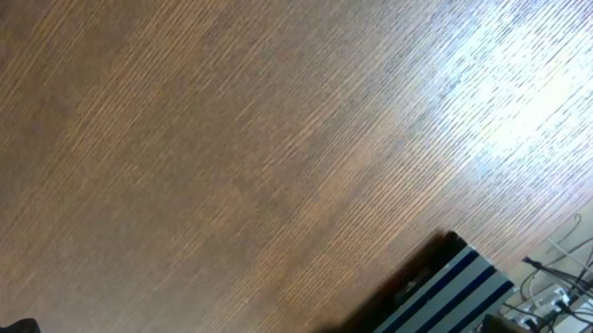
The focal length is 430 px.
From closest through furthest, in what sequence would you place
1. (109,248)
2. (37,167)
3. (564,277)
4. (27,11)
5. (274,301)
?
(27,11) → (37,167) → (109,248) → (274,301) → (564,277)

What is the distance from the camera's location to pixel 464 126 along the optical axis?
0.973 ft

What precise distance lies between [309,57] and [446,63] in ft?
0.282

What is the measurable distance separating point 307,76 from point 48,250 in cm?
21.7

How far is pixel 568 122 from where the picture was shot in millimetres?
304

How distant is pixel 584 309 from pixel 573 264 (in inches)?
4.47

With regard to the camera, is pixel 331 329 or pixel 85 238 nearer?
pixel 85 238

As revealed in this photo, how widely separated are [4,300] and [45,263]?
4.8 centimetres

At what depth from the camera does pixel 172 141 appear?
276 mm

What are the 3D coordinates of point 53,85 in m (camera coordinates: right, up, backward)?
(-0.151, 0.051, -0.255)

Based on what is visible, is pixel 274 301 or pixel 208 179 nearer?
pixel 208 179

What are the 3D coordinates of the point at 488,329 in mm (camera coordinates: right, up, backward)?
(41, -35, -94)

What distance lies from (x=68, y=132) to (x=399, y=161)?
0.717 ft

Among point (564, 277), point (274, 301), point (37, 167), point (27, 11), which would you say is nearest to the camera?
point (27, 11)

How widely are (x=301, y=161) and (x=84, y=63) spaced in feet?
0.491

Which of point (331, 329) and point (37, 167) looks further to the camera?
point (331, 329)

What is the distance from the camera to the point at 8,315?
299mm

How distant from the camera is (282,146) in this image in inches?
11.24

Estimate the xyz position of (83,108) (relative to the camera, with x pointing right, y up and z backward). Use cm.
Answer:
(-13.5, 3.7, -26.2)

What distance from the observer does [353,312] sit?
1.089 feet

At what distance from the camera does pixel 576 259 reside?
3.785 feet

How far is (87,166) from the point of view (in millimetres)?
273

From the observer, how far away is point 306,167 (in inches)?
11.50
